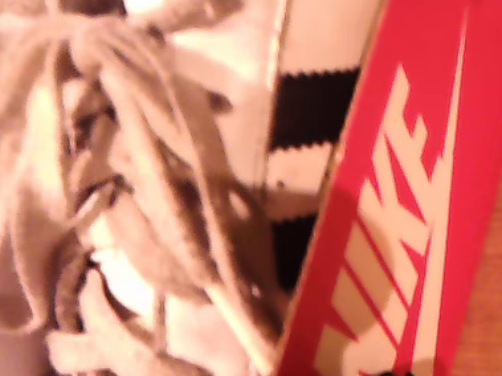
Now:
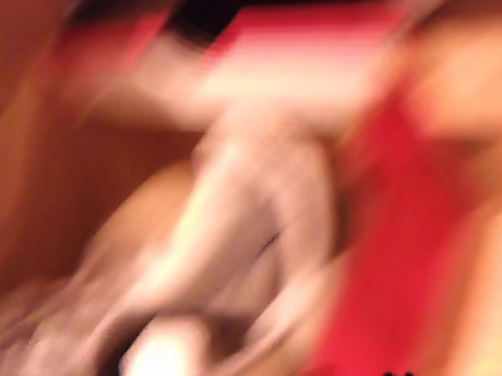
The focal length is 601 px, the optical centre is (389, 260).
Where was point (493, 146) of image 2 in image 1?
out of view
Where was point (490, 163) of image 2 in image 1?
out of view
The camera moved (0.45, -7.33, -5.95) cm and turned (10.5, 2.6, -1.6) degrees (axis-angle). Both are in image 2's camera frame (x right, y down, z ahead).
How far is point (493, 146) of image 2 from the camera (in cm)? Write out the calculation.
Match in image 1: out of view, so can't triangulate
Depth ~ 32.9 cm
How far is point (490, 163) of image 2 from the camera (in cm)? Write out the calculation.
Match in image 1: out of view, so can't triangulate
Depth ~ 32.4 cm
